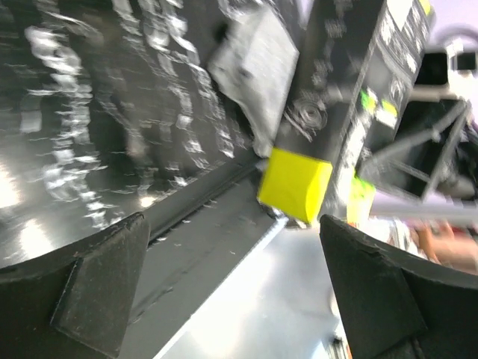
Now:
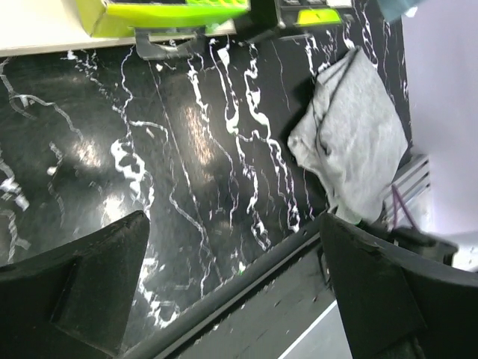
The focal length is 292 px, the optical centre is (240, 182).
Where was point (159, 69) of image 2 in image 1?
out of view
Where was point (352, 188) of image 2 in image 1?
[275, 118]
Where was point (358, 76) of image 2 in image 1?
[269, 28]
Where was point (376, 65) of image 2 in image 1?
[282, 26]
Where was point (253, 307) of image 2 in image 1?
[198, 224]
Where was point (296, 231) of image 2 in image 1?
[230, 158]
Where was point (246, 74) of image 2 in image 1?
[171, 2]
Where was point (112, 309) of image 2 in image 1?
on the gripper
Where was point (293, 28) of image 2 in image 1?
out of view
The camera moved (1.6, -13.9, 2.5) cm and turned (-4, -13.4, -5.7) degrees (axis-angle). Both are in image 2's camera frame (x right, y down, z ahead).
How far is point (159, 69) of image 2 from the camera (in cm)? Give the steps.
Same point in image 1: out of view, so can't triangulate
Estimated depth ≈ 28.6 cm
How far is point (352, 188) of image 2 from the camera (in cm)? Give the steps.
Same point in image 1: (275, 118)
Lens distortion: small
Corrected for the turn = (275, 118) rotated by (4, 13.4, 5.7) degrees = (357, 99)
Shift in y = 99 − 188 = -89 px
Pixels from centre = 99 − 182 = -83 px
Depth = (focal length × move down − pixels from centre × move ahead) / shift = (292 × (-13.9) − (-83) × 2.5) / (-89) = (-4058.8 − (-207.5)) / (-89) = -3851.3 / (-89) = 43.3 cm
